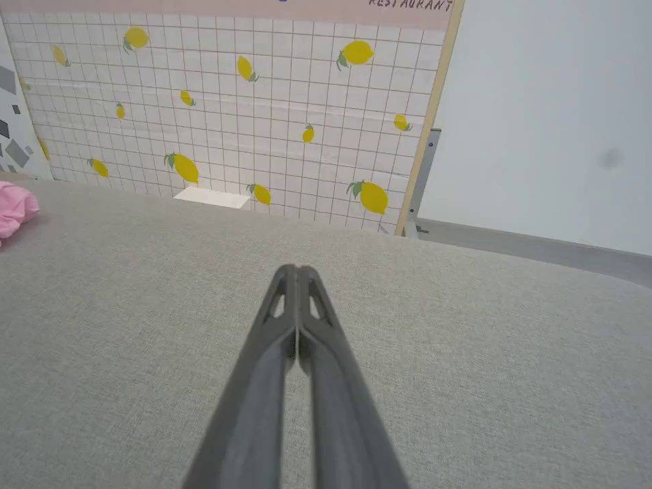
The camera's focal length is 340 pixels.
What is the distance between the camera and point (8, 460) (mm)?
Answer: 183 mm, roughly.
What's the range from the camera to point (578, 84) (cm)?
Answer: Roughly 88.0 cm from the viewpoint.
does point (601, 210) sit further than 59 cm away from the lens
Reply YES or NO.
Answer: YES
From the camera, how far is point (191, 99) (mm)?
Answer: Roughly 883 mm from the viewpoint.
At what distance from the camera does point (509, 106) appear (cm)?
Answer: Roughly 92.7 cm.
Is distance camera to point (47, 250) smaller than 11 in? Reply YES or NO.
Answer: NO
